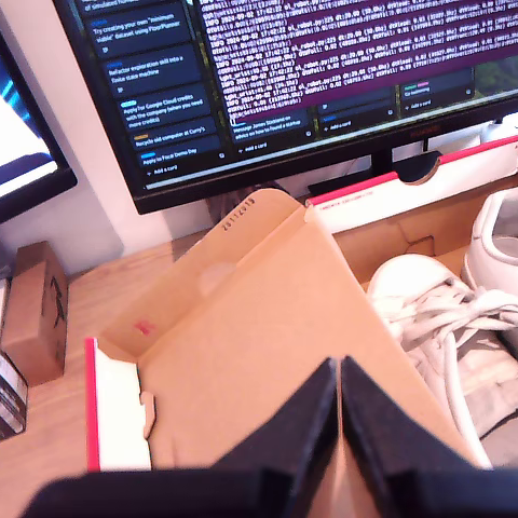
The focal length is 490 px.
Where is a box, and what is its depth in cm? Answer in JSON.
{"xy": [35, 329], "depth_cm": 41.9}
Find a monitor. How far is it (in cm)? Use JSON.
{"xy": [221, 96], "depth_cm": 40.4}
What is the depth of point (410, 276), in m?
0.415
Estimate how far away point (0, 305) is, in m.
0.454
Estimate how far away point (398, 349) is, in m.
0.278
